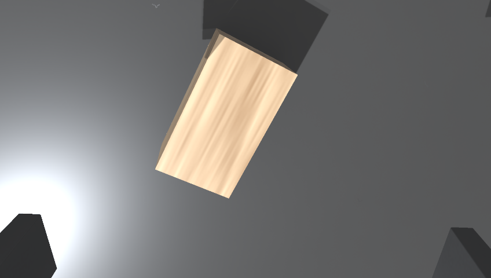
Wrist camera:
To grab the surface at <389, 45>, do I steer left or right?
Right
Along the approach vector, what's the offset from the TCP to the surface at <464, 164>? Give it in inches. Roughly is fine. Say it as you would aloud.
Four inches
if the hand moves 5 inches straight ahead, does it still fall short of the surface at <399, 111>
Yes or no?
No
